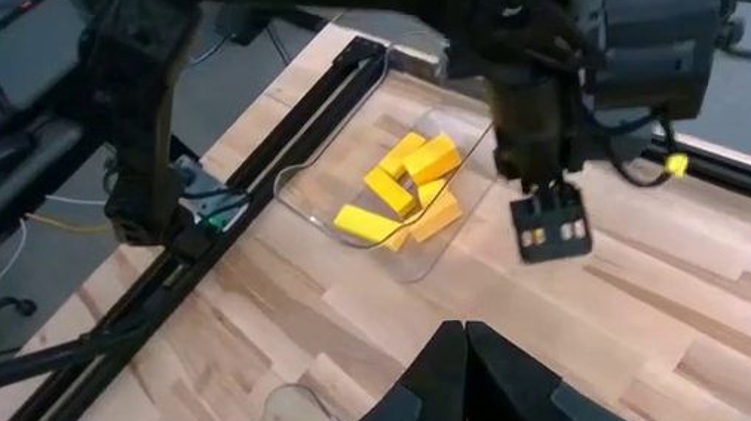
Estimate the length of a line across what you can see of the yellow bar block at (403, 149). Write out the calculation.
Real size ≈ 6.5 cm
Edges: (387, 174), (415, 133)
Size in the image = √((415 − 387)² + (174 − 133)²) = 50 px
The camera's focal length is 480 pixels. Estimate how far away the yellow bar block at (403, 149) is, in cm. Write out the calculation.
Depth = focal length × real size / size in the image = 480 × 6.5 / 50 = 62.4 cm
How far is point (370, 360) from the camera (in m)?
0.502
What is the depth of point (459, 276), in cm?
51.2
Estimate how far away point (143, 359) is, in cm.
61.0
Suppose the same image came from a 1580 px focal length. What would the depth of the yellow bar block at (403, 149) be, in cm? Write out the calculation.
Depth = focal length × real size / size in the image = 1580 × 6.5 / 50 = 205.4 cm
